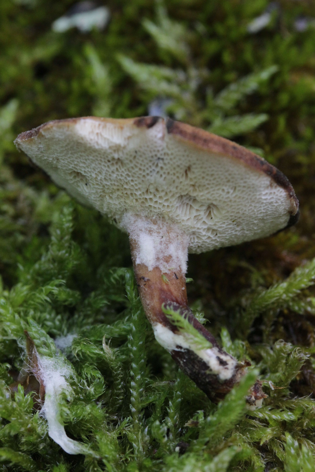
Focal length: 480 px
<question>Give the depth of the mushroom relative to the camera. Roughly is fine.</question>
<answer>7 cm</answer>
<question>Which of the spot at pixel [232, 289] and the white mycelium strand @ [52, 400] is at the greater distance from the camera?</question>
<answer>The spot at pixel [232, 289]</answer>
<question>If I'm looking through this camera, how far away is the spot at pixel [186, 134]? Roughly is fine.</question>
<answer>6 cm</answer>
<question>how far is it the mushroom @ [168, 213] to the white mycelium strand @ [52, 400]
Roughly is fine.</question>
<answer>3 cm</answer>
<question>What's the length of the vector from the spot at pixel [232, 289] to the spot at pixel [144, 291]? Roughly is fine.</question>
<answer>3 cm</answer>
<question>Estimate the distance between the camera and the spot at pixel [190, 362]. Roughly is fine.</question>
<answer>6 cm</answer>
